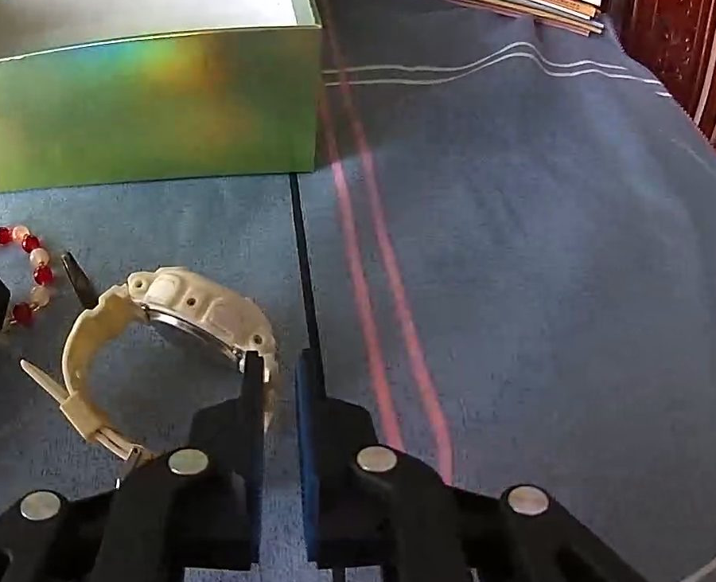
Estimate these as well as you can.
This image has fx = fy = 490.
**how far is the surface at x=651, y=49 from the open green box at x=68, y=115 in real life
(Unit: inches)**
31.7 in

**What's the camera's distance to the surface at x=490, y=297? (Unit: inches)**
7.5 in

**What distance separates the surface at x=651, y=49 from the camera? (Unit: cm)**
61.1 cm

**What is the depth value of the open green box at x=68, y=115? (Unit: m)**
0.163 m

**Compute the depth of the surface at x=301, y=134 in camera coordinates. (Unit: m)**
0.198 m

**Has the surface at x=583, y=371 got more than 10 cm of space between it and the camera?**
yes

